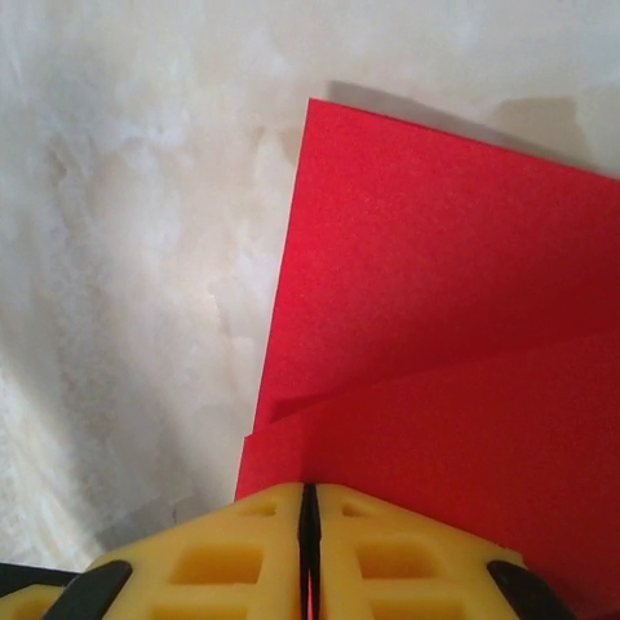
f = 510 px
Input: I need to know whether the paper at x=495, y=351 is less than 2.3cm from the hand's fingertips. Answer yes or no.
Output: No
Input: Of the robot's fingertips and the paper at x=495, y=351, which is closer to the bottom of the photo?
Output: The robot's fingertips
